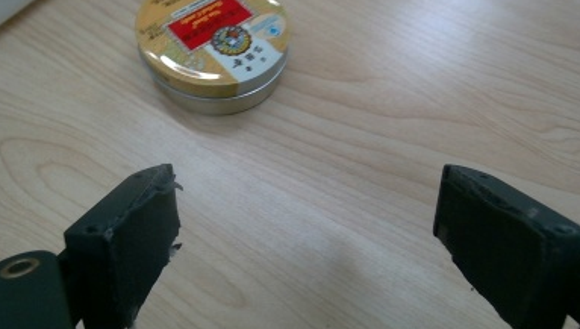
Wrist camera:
### At what distance from the camera does the spot at x=392, y=282 appear?
134 millimeters

### The spot at x=165, y=76 from the spot at x=392, y=282, distance?
126 millimeters

### Range to the spot at x=156, y=149?
144 millimeters

